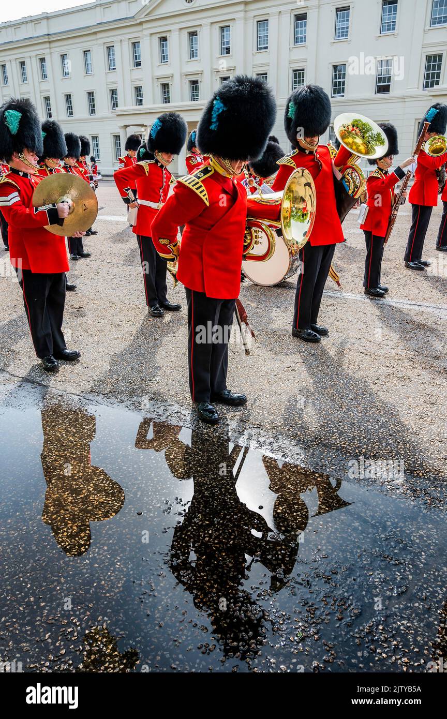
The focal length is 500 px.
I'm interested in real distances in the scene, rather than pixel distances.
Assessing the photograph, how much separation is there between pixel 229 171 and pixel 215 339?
104 cm

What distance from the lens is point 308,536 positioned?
2223 mm

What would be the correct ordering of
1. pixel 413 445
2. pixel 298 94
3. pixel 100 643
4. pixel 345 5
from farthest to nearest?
pixel 345 5 → pixel 298 94 → pixel 413 445 → pixel 100 643

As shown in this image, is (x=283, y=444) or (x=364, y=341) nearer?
(x=283, y=444)

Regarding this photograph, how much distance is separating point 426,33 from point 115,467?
30.1 meters

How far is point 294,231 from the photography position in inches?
141

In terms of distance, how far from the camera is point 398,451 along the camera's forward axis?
2.87 m

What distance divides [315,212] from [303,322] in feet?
3.29

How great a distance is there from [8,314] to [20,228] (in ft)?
6.64

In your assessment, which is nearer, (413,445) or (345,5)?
(413,445)

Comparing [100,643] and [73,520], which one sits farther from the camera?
[73,520]

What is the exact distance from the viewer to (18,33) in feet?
140

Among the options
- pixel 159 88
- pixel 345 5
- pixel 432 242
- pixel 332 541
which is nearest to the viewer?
pixel 332 541

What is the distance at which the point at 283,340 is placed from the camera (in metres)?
4.65

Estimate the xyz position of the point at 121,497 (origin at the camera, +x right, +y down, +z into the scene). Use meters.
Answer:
(-0.51, 0.70, 2.50)

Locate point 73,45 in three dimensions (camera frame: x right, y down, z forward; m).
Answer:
(-11.79, -24.70, 39.03)

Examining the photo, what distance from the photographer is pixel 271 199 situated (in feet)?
11.1

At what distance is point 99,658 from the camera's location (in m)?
1.67

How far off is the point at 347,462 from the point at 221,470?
0.71 meters

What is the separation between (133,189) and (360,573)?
208 inches

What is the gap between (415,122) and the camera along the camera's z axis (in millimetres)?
26703

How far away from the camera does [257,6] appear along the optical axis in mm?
30125

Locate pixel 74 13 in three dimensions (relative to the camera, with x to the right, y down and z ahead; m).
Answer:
(-11.57, -26.94, 38.56)
